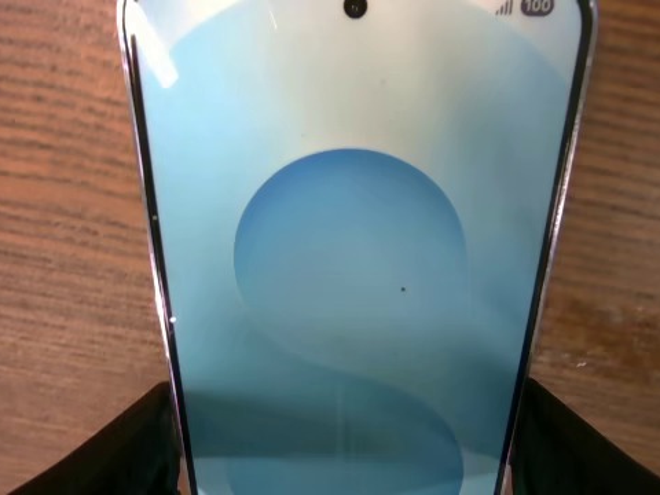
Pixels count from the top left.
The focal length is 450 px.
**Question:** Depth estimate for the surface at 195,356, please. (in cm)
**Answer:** 8.5 centimeters

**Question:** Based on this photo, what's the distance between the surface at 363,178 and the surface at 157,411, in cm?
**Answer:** 5.5 centimeters

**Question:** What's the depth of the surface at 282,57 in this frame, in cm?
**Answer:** 6.8 centimeters

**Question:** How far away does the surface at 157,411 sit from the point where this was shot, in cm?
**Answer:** 8.0 centimeters

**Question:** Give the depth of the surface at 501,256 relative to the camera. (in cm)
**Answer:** 7.7 centimeters

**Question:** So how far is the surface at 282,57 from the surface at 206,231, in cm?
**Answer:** 3.1 centimeters

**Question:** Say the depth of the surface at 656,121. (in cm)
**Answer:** 7.8 centimeters

